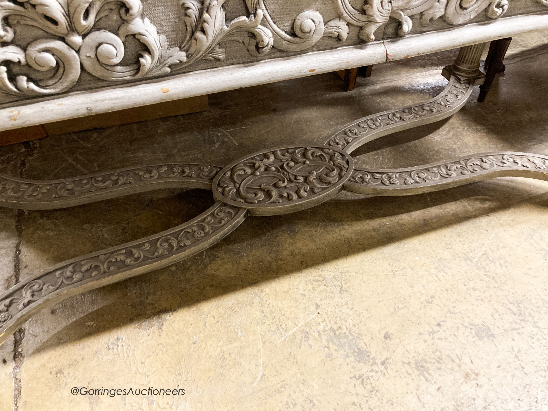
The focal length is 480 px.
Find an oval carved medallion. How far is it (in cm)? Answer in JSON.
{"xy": [284, 180], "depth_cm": 120.8}
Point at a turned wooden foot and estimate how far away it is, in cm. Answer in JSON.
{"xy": [494, 64], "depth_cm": 156.9}
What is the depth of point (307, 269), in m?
1.203
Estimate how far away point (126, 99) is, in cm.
102.2
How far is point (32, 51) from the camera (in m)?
0.912
